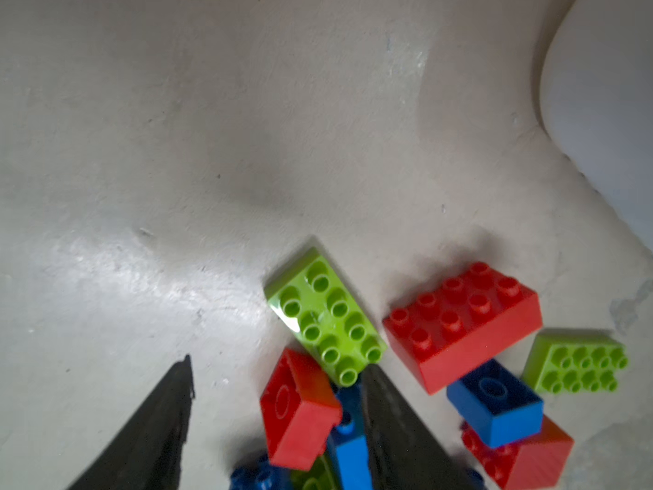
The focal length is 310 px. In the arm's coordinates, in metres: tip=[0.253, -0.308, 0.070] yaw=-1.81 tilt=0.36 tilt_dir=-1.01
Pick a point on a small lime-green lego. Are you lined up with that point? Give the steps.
Small lime-green lego: pixel (311, 300)
Spot straight below the gripper: (251, 296)
Gap right in the picture ≈ 0.026 m
Gap up in the picture ≈ 0.000 m
Picture right, in the arm's axes = (cos(yaw), sin(yaw)) = (cos(-1.81), sin(-1.81)) = (-0.237, -0.972)
Picture up, in the arm's axes = (-sin(yaw), cos(yaw)) = (0.972, -0.237)
Move = gap right × picture right + gap up × picture up = 0.026 × (-0.237, -0.972) + 0.000 × (0.972, -0.237) = (-0.006, -0.025) m
Target = tip + move = (0.253, -0.308) + (-0.006, -0.025) = (0.247, -0.333) m
Length of the move = √((-0.006)² + (-0.025)²) = 0.026 m
Lined up (within 0.02 m)? 0.026 ≥ 0.02, so no
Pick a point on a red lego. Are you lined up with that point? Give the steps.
Red lego: pixel (465, 322)
Spot straight below the gripper: (251, 296)
Gap right in the picture ≈ 0.097 m
Gap up in the picture ≈ -0.011 m
Picture right, in the arm's axes = (cos(yaw), sin(yaw)) = (cos(-1.81), sin(-1.81)) = (-0.237, -0.972)
Picture up, in the arm's axes = (-sin(yaw), cos(yaw)) = (0.972, -0.237)
Move = gap right × picture right + gap up × picture up = 0.097 × (-0.237, -0.972) + (-0.011) × (0.972, -0.237) = (-0.034, -0.092) m
Target = tip + move = (0.253, -0.308) + (-0.034, -0.092) = (0.219, -0.400) m
Length of the move = √((-0.034)² + (-0.092)²) = 0.098 m
Lined up (within 0.02 m)? 0.098 ≥ 0.02, so no
